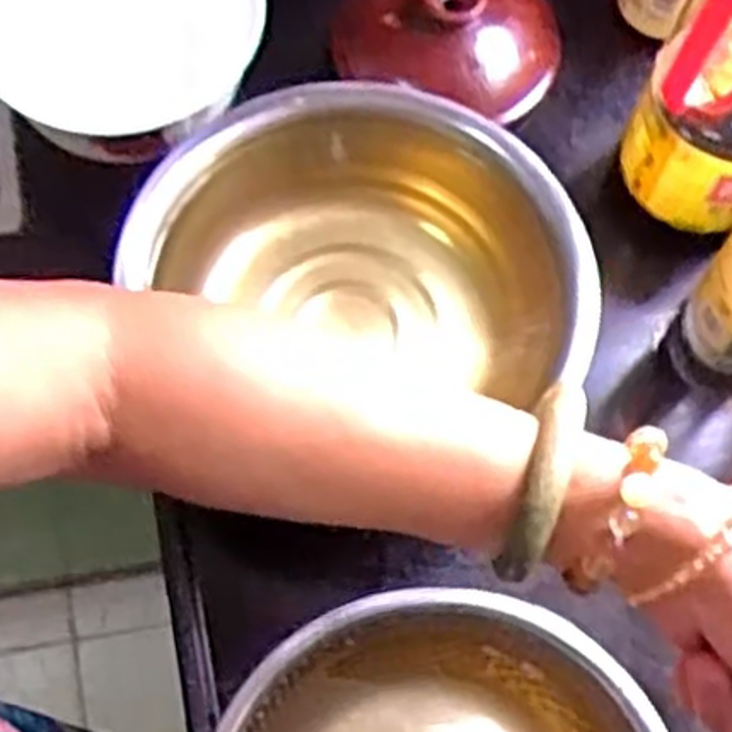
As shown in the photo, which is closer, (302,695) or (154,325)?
(154,325)

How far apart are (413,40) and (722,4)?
9.29 inches

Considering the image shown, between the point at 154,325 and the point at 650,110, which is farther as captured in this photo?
the point at 650,110

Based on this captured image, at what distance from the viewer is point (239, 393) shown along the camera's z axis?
0.38 meters

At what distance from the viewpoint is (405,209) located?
0.71 meters

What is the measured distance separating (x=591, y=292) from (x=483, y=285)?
0.224ft

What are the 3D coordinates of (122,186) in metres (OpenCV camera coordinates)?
(-0.165, -0.119, 0.767)

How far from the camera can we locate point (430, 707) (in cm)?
60.7

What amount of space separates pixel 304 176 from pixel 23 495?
56.1 centimetres

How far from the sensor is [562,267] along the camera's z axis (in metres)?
0.67

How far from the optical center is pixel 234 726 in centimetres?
53.8

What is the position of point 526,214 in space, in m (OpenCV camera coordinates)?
(0.095, -0.089, 0.687)

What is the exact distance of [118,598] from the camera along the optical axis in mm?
1534

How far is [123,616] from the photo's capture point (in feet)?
5.04

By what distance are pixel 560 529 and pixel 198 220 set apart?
0.38 meters

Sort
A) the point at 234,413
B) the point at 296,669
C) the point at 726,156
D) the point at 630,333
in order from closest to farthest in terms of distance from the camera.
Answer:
the point at 234,413
the point at 296,669
the point at 726,156
the point at 630,333

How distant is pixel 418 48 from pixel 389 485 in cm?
47.1

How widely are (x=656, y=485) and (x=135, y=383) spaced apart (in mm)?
183

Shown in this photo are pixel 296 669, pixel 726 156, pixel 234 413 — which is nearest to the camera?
pixel 234 413

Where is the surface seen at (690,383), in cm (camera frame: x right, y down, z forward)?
(21.6, 1.3, 75.5)

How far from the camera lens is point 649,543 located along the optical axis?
38.9cm

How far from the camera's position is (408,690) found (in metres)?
0.60

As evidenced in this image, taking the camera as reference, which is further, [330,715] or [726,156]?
[726,156]
